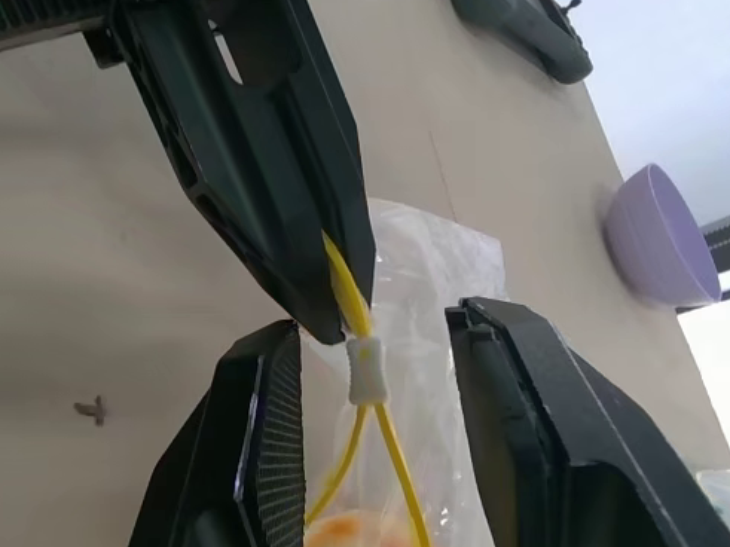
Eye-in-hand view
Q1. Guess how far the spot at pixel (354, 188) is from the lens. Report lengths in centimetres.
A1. Approximately 11.7cm.

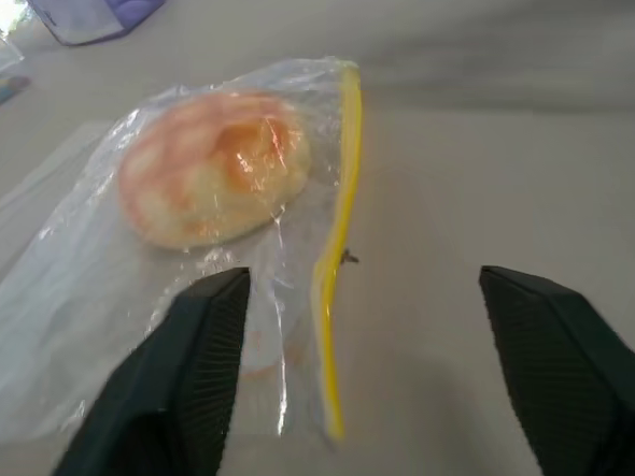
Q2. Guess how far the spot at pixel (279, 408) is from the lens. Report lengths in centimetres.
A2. Approximately 12.1cm.

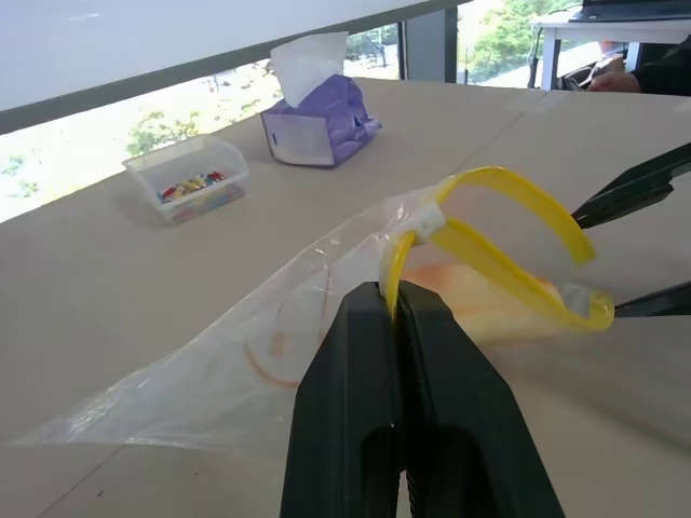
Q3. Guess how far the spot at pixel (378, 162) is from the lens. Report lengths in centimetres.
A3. Approximately 46.3cm.

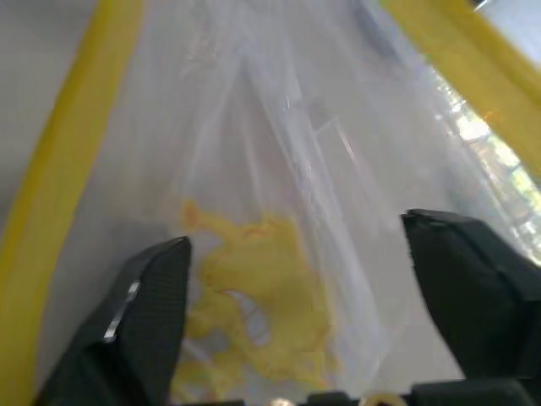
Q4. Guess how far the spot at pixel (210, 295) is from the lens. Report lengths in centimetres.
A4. Approximately 11.4cm.

